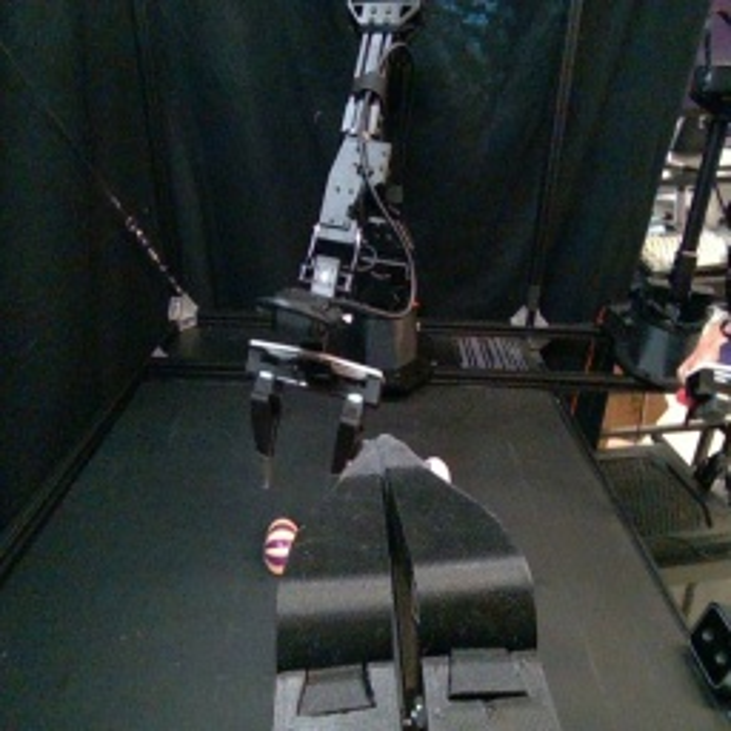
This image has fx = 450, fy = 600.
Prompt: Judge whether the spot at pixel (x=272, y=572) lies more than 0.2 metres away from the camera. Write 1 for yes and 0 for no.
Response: 1

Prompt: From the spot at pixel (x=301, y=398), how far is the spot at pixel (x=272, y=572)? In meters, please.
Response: ~0.333 metres

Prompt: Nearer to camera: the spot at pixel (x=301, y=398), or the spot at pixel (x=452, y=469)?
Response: the spot at pixel (x=452, y=469)

